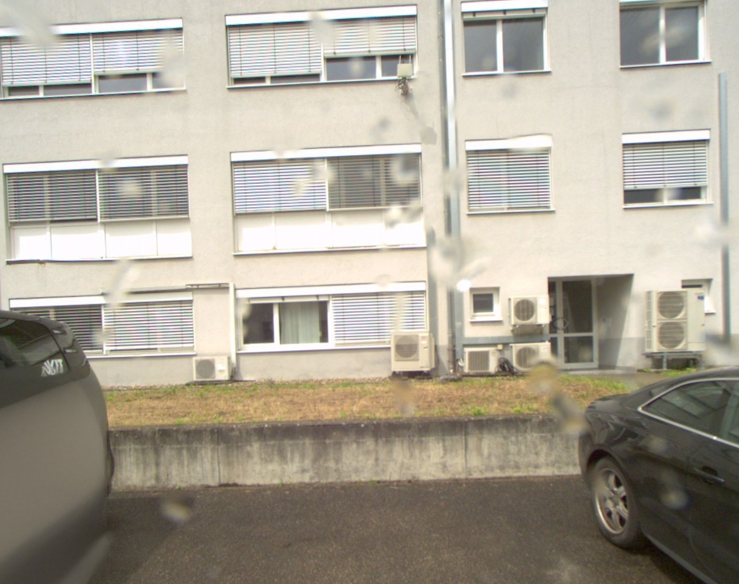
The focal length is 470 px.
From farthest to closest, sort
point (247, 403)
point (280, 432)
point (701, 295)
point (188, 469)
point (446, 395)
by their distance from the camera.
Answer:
point (701, 295)
point (446, 395)
point (247, 403)
point (280, 432)
point (188, 469)

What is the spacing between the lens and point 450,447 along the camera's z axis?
4829mm

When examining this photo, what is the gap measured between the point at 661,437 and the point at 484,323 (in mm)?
7629

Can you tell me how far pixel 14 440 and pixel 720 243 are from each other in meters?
12.8

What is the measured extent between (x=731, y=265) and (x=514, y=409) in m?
7.39

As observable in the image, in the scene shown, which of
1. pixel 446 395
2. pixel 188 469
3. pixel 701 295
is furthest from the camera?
pixel 701 295

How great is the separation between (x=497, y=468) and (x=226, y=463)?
9.59 ft

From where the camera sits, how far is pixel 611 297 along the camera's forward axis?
11.6 m

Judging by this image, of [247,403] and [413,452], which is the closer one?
[413,452]

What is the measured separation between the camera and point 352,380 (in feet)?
33.8

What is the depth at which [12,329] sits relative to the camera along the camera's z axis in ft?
34.1

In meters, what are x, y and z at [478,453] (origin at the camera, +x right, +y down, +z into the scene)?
(1.15, 1.73, 4.85)

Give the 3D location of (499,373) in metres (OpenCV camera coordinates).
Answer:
(2.75, 1.77, 9.99)

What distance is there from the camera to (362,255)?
10.6 m

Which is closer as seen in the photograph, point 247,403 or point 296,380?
point 247,403

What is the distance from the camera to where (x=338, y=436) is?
499 centimetres

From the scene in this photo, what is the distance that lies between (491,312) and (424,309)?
60.0 inches

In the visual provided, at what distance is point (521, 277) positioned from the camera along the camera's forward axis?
10.7 meters

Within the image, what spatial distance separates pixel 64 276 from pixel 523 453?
34.2 feet

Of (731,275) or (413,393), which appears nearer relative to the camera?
(413,393)

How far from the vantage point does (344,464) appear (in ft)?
15.8

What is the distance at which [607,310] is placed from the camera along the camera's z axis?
38.7ft

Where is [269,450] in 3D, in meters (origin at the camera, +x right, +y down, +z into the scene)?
(-1.08, 1.69, 4.76)
